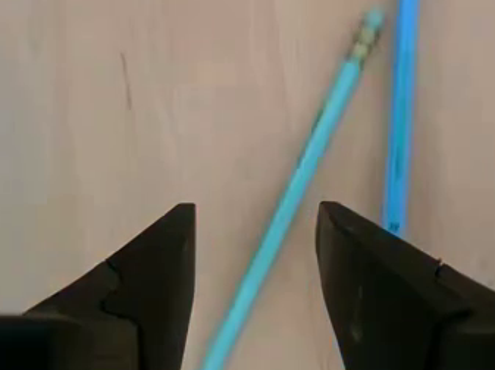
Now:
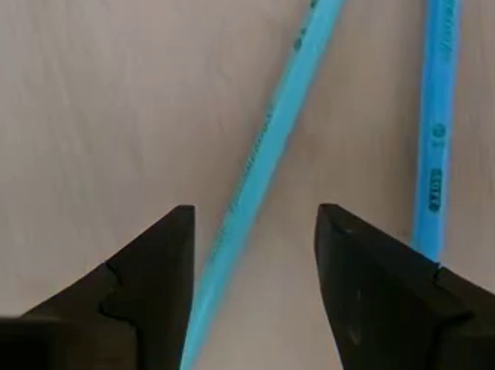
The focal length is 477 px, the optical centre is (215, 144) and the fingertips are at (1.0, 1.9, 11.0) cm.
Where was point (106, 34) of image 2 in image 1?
[172, 146]
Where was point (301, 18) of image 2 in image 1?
[303, 143]
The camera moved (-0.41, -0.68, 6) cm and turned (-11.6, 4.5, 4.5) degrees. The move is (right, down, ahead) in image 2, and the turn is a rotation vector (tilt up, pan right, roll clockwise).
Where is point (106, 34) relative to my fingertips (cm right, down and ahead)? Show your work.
Match in image 1: (172, 146)
Lens distortion: small
Without the rotation = (172, 146) rotated by (11.6, -4.5, -4.5) degrees = (129, 53)
Shift in x = 129 - 106 = 23 px
Pixels from centre = 129 - 215 = -86 px
Depth = (focal length * move right - pixels from centre * move ahead) / shift = (477 * (-0.41) - (-86) * 6) / 23 = (-195.57 - (-516)) / 23 = 320.43 / 23 = 13.9 cm
Right of the camera = (x - centre x) * depth / focal length = (106 - 215) * 13.9 / 477 = -3.2 cm
Down from the camera = (y - centre y) * depth / focal length = (34 - 144) * 13.9 / 477 = -3.2 cm
From the fingertips = (right, down, depth) - fingertips = (-3.2, -3.2, 13.9) - (1.0, 1.9, 11.0) = (-4.2, -5.1, 2.9) cm
Between the fingers? no
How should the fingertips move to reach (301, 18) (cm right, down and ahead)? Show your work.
Match in image 1: (303, 143)
Lens distortion: small
Without the rotation = (303, 143) rotated by (11.6, -4.5, -4.5) degrees = (262, 40)
Shift in x = 262 - 301 = -39 px
Pixels from centre = 262 - 215 = 47 px
Depth = (focal length * move right - pixels from centre * move ahead) / shift = (477 * (-0.41) - 47 * 6) / (-39) = (-195.57 - 282) / (-39) = -477.57 / (-39) = 12.2 cm
Right of the camera = (x - centre x) * depth / focal length = (301 - 215) * 12.2 / 477 = 2.2 cm
Down from the camera = (y - centre y) * depth / focal length = (18 - 144) * 12.2 / 477 = -3.2 cm
From the fingertips = (right, down, depth) - fingertips = (2.2, -3.2, 12.2) - (1.0, 1.9, 11.0) = (1.2, -5.1, 1.2) cm
Between the fingers? no
